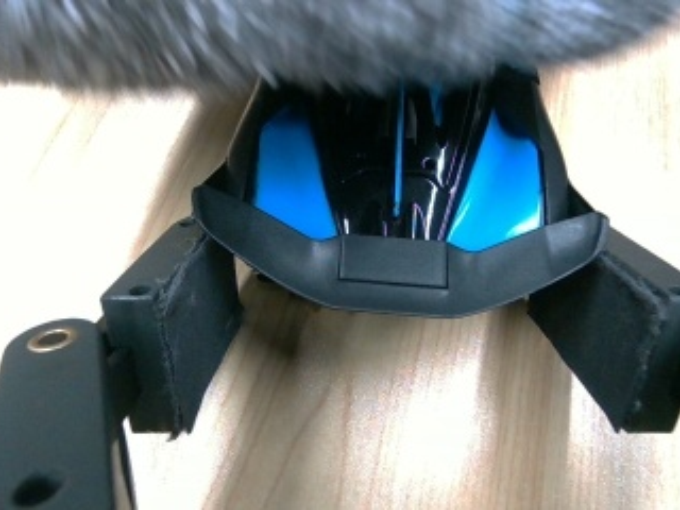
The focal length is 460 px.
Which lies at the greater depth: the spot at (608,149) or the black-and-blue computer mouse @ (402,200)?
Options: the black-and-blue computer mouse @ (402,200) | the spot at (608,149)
the spot at (608,149)
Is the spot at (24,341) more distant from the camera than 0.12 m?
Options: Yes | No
No
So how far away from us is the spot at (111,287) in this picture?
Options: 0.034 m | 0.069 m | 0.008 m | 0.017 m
0.069 m
